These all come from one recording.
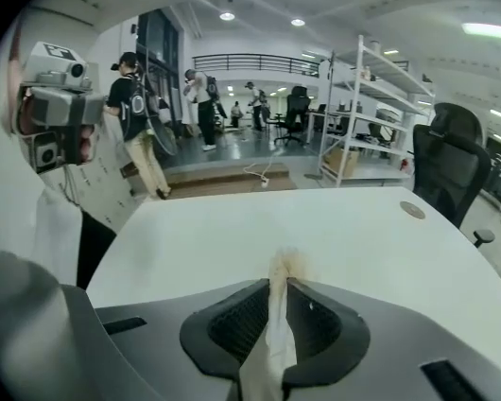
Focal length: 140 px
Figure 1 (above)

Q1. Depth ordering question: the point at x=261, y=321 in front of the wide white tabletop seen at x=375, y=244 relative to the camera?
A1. Yes

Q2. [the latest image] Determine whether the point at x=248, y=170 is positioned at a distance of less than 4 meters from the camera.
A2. Yes

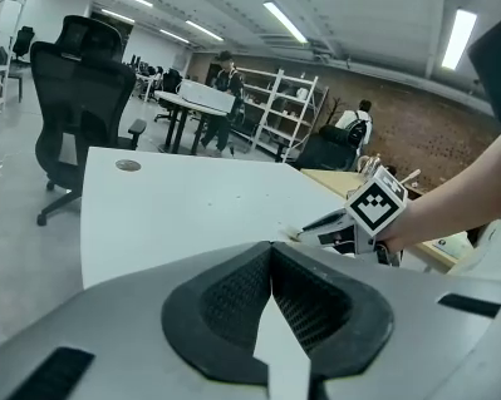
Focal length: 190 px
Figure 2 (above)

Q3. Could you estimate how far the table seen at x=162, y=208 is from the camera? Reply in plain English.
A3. Depth: 0.329 meters.

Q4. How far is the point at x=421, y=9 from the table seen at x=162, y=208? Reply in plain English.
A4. That's roughly 3.080 meters.

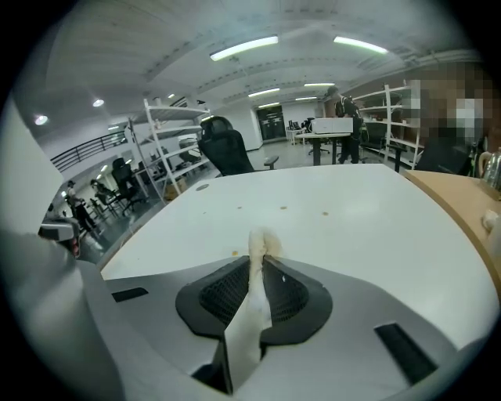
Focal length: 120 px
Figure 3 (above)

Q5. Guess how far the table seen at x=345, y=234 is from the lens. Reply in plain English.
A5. 0.144 meters from the camera.

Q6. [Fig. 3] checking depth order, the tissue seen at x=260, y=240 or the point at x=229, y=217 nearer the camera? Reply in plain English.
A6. The tissue seen at x=260, y=240 is nearer.

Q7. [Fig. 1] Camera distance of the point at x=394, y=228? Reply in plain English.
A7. That's 0.137 meters.

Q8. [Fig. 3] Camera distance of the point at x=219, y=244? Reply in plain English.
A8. Estimated at 0.182 meters.

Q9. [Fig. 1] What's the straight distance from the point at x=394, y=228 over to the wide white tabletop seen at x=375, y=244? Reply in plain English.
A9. My estimate is 0.059 meters.

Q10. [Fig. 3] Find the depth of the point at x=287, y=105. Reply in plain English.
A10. Estimated at 4.490 meters.

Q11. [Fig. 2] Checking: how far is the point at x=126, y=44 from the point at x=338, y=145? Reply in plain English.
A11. I get 6.258 meters.

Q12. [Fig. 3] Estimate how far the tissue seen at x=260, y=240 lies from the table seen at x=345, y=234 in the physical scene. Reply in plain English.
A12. They're about 0.125 meters apart.

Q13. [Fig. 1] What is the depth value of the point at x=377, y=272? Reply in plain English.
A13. Estimated at 0.096 meters.

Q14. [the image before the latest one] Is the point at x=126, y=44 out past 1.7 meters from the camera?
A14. Yes

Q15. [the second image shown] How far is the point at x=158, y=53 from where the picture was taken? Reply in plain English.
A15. It's roughly 4.212 meters from the lens.

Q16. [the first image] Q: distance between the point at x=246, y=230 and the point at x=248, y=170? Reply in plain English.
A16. Somewhere around 1.872 meters.

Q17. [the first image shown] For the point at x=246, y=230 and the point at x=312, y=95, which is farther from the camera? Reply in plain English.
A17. The point at x=312, y=95 is further away.

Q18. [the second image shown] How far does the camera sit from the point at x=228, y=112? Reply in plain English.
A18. 2.314 meters or so.

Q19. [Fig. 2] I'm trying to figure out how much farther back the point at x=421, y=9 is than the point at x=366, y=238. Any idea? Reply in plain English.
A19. Depth difference is 0.677 meters.

